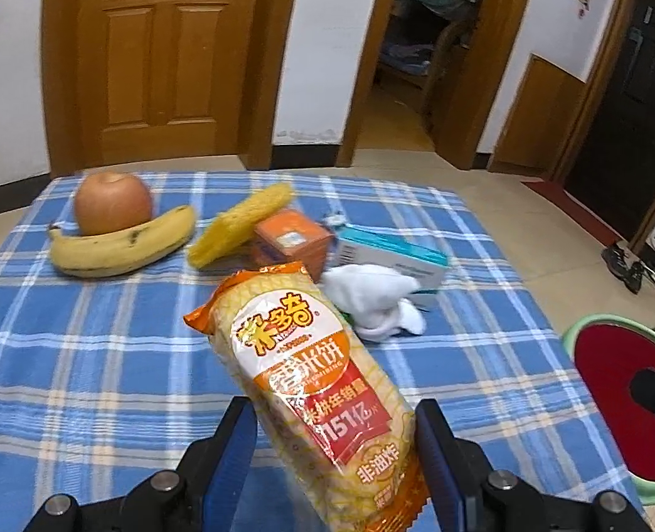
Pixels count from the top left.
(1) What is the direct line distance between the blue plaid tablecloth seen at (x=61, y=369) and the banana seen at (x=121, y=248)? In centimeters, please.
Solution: 10.5
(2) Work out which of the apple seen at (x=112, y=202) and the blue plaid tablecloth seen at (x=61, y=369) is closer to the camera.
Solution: blue plaid tablecloth
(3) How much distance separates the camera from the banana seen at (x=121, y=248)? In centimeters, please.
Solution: 27.3
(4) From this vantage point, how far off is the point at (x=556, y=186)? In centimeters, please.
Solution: 261.1
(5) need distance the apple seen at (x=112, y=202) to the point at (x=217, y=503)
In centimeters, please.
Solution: 28.4
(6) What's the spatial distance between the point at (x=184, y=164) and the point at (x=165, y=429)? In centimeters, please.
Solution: 169.3
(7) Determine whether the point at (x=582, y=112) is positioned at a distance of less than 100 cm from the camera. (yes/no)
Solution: No
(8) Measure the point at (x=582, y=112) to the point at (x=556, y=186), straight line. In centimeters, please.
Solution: 64.5
